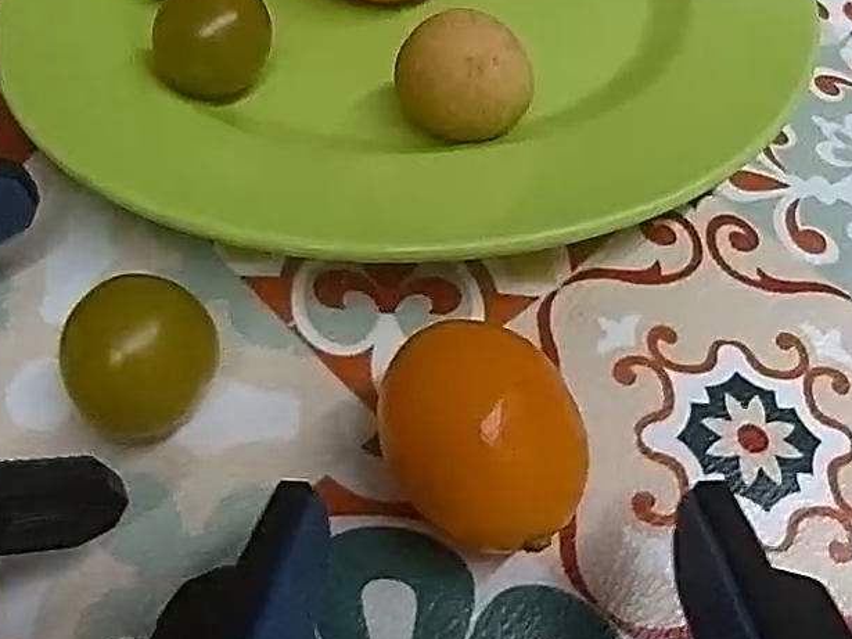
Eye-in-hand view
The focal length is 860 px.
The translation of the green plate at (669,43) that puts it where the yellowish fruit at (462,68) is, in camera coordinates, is 5.0 cm to the left, 1.6 cm down and 3.7 cm back.
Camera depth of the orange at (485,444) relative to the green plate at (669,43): closer.
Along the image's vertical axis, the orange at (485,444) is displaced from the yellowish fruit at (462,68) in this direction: down.
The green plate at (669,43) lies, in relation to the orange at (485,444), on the right side of it in the image.
